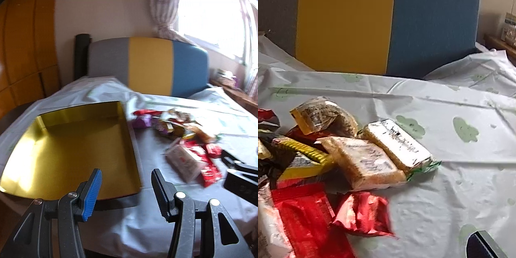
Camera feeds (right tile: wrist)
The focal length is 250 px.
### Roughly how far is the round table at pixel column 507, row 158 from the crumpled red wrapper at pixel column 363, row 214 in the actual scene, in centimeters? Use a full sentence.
The distance separating the round table at pixel column 507, row 158 and the crumpled red wrapper at pixel column 363, row 214 is roughly 25.4 centimeters.

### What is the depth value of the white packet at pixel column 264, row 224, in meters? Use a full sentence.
The distance from the camera to the white packet at pixel column 264, row 224 is 0.163 meters.

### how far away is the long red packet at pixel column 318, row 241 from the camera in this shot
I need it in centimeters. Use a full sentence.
Looking through the camera, the long red packet at pixel column 318, row 241 is about 17.8 centimeters away.

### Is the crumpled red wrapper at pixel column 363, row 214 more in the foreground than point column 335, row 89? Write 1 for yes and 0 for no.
1

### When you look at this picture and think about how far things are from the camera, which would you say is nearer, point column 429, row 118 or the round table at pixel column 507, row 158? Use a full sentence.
Of point column 429, row 118 and the round table at pixel column 507, row 158, nearest the camera position is the round table at pixel column 507, row 158.

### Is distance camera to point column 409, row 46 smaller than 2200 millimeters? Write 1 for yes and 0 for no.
1

